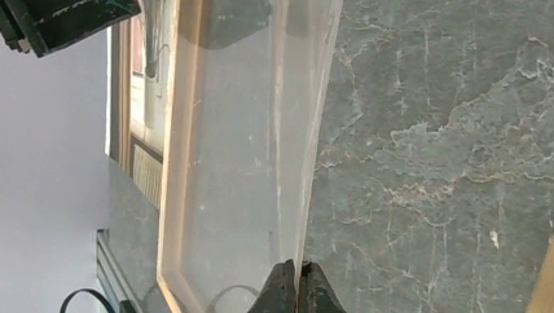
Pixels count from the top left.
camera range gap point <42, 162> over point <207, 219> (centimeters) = 39.7
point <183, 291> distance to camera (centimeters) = 41.4
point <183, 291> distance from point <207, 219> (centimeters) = 6.5
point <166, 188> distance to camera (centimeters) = 43.1
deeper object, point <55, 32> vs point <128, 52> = point <128, 52>
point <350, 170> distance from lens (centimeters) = 23.4
